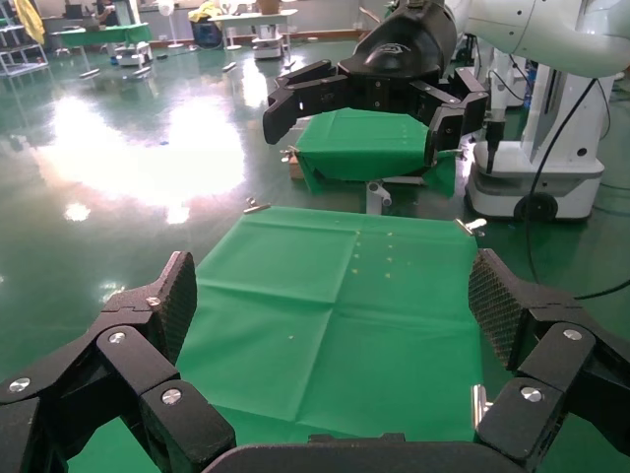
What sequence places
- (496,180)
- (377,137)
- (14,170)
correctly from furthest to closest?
(14,170) → (496,180) → (377,137)

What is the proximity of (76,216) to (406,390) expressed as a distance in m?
2.215

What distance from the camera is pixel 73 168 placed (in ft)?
9.082

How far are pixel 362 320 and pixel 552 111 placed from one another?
4.767 feet

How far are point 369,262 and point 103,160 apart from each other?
258.5 cm

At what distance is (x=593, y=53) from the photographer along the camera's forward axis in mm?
481

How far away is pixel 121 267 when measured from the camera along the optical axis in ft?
6.298

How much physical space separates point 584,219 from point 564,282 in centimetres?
49.4

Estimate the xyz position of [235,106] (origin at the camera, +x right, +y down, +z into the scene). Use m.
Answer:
(-0.714, -1.163, 3.843)

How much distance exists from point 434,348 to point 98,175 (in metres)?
2.583

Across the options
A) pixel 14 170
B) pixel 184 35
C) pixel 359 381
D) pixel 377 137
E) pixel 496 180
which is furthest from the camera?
pixel 184 35

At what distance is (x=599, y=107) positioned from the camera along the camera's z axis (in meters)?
1.681

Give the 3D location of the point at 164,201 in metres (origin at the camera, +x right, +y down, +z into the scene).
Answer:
(-0.856, -0.199, 2.421)

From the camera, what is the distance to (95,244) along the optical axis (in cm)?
206.4

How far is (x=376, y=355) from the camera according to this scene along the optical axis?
702mm

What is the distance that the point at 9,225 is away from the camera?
221.7cm

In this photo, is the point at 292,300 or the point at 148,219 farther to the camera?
the point at 148,219

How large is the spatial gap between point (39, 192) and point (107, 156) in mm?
572

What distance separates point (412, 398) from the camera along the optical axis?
636 millimetres

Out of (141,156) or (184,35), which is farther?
(184,35)

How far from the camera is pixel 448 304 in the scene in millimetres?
795

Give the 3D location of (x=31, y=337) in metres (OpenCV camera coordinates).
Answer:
(-1.066, 0.380, 1.568)
